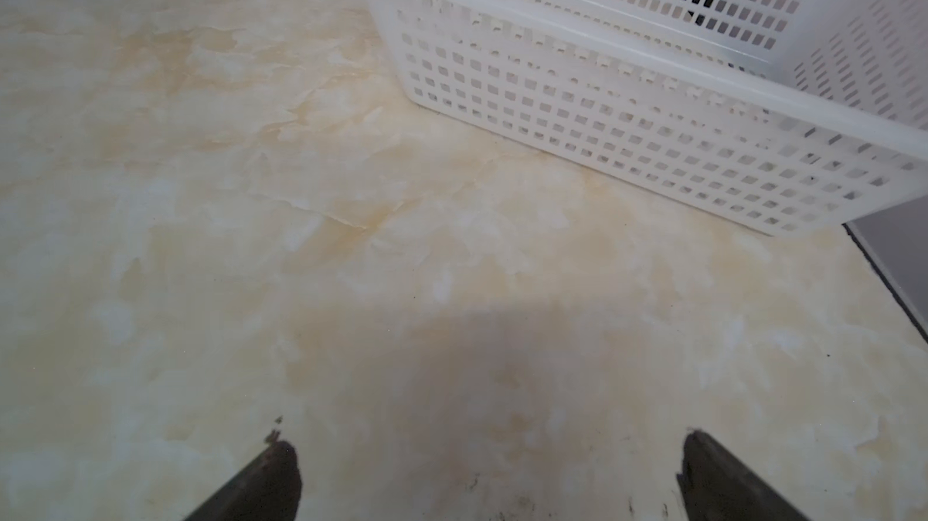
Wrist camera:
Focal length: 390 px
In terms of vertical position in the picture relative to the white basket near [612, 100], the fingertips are further down.
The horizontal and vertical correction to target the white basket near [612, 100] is 0.060m to the right and 0.057m up.
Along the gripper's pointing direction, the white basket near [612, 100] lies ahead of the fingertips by 0.154m.
